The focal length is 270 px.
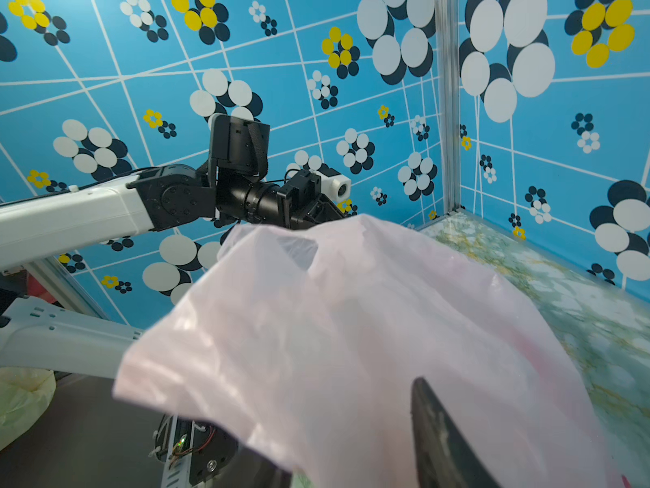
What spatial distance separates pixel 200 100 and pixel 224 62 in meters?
0.088

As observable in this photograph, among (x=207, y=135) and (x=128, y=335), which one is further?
(x=207, y=135)

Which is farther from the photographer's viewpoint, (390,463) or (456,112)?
(456,112)

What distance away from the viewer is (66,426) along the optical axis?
23.79 inches

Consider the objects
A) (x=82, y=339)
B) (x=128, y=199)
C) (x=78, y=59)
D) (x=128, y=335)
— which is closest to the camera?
(x=128, y=199)

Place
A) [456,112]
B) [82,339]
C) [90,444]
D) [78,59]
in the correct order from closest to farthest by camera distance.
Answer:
[82,339] < [78,59] < [90,444] < [456,112]

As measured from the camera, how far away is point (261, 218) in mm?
357

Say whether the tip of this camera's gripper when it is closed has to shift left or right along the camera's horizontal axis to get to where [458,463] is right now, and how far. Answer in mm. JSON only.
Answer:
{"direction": "right", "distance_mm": 20}

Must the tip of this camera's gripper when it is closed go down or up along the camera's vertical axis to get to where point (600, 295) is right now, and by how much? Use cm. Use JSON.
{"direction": "down", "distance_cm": 4.3}

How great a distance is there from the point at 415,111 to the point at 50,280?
3.050 ft

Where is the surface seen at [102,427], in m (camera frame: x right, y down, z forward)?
(-0.417, 0.325, 0.576)

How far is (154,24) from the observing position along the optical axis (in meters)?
0.521

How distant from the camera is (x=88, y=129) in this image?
1.852 feet

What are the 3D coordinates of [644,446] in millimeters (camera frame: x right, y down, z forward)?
(394, 236, 298)

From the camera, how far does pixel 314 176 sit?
359 millimetres

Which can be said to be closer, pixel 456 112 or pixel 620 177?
pixel 620 177

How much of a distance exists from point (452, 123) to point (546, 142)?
0.266 m

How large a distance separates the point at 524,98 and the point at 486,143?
143 mm

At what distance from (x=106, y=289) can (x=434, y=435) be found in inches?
32.67

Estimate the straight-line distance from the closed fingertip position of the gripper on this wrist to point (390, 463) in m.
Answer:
0.022

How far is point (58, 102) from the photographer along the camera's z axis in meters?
0.538

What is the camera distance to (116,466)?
506mm

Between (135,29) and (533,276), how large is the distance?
893 millimetres

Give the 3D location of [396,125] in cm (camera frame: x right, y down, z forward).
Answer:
(20.2, -30.7, 72.5)

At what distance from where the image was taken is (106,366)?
38.7 centimetres

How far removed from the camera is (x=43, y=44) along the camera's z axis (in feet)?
1.646

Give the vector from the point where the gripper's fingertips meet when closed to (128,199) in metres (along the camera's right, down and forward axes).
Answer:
(-0.216, -0.093, 0.218)
